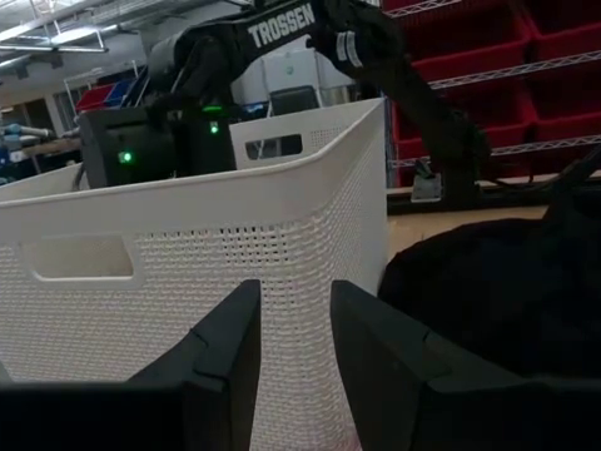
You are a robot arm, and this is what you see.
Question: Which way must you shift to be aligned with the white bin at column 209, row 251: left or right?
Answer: left

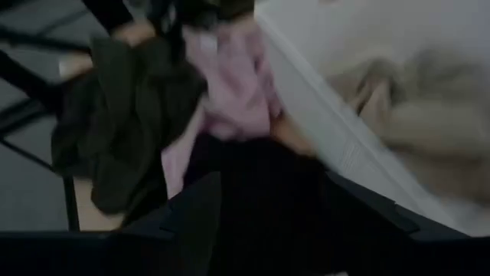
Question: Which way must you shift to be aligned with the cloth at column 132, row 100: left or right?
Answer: left

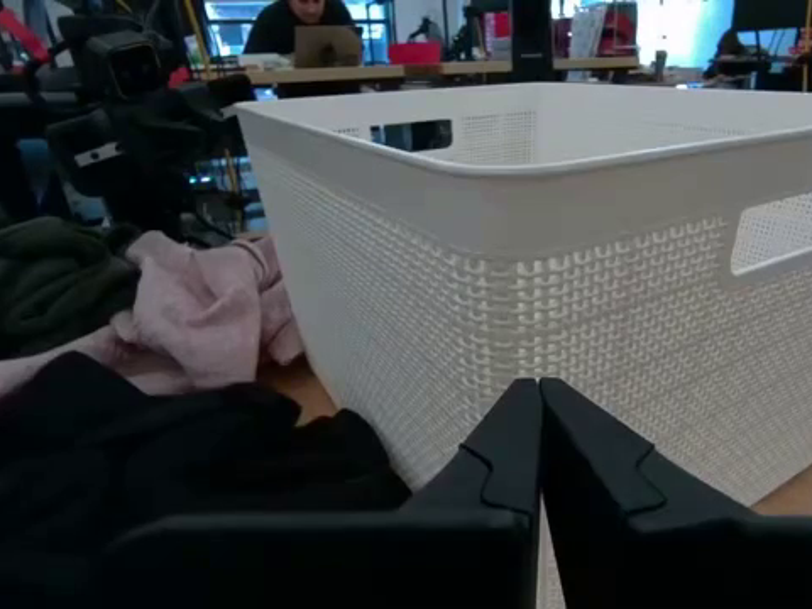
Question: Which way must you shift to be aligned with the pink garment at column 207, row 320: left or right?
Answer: left

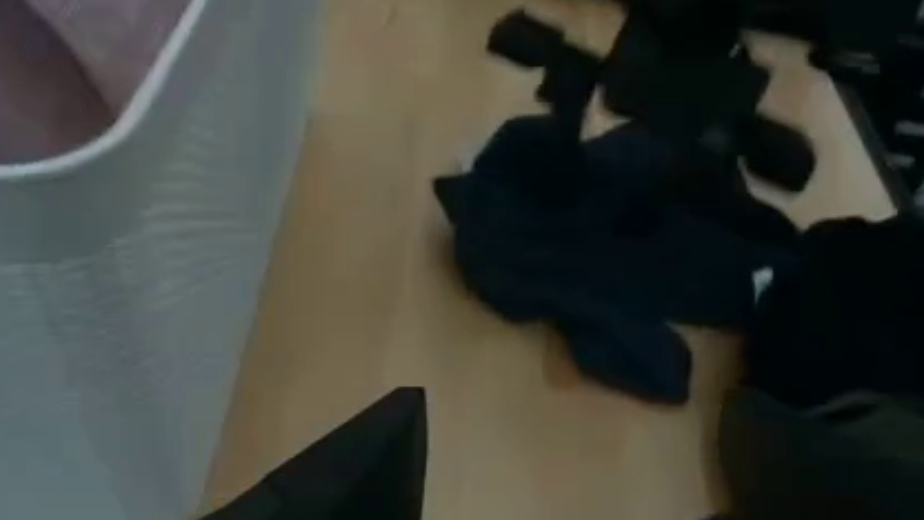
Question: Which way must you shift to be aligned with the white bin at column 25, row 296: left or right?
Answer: left

